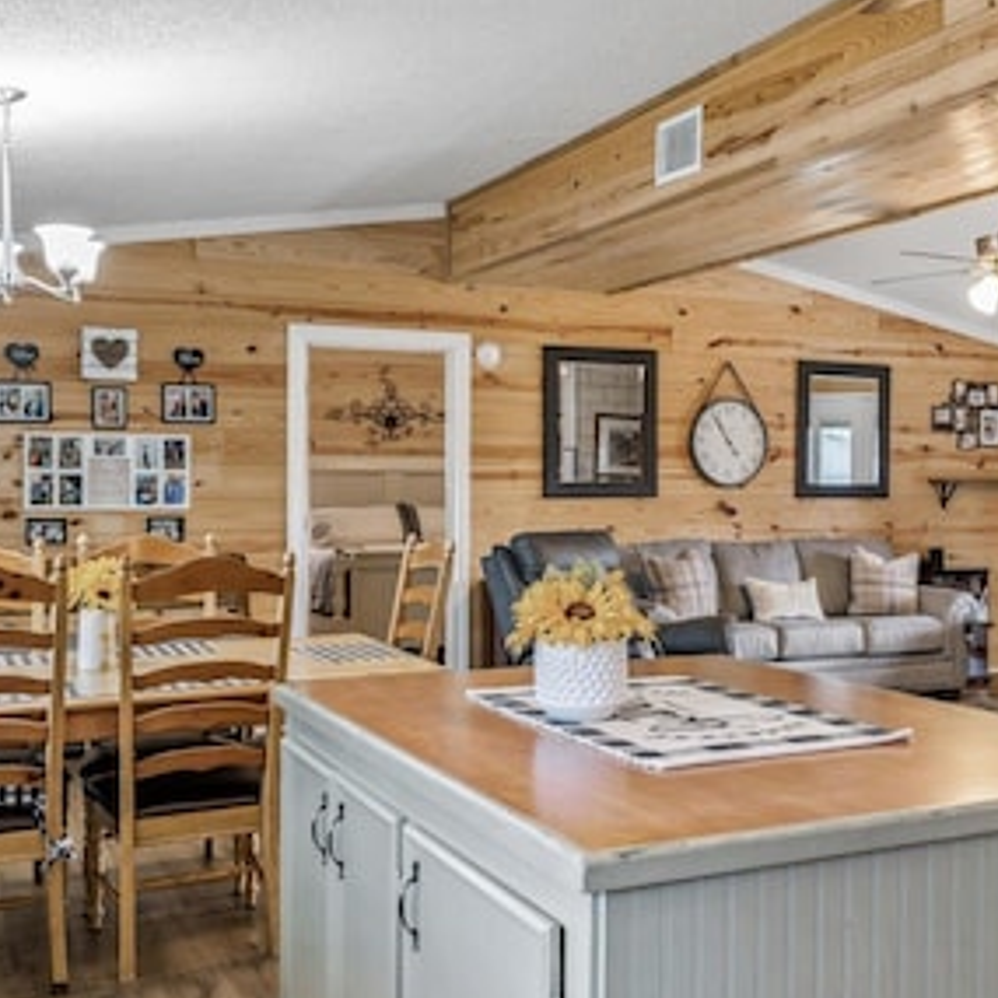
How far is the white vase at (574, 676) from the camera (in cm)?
240.4
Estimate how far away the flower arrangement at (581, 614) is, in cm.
240.0
